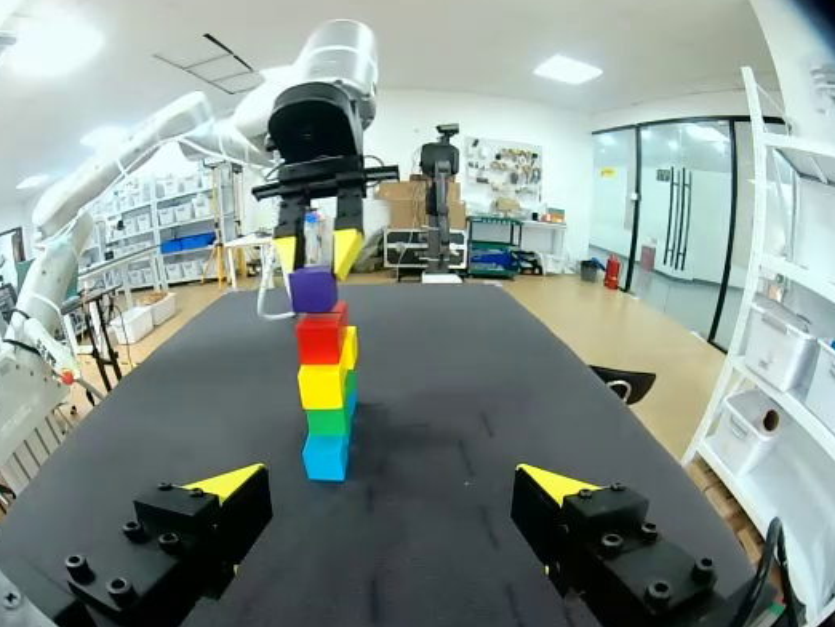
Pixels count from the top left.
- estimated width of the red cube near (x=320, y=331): 3 cm
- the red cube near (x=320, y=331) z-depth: 23 cm
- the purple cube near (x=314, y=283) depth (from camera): 23 cm
